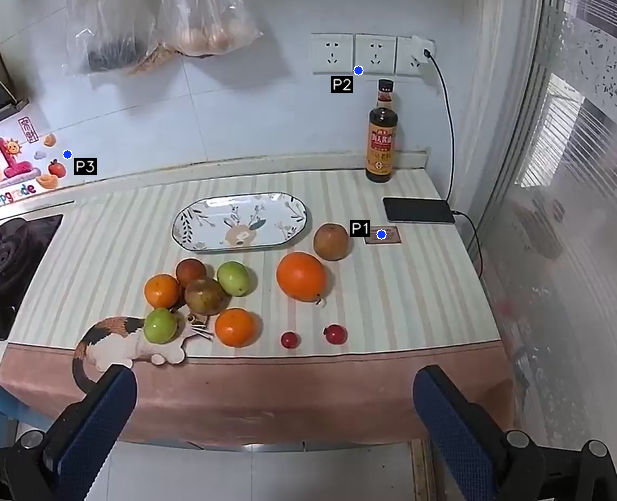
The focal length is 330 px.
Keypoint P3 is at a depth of 27 in.
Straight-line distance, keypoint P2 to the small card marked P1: 14 in.
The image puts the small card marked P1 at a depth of 26 in.
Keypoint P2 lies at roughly 25 in from the camera.
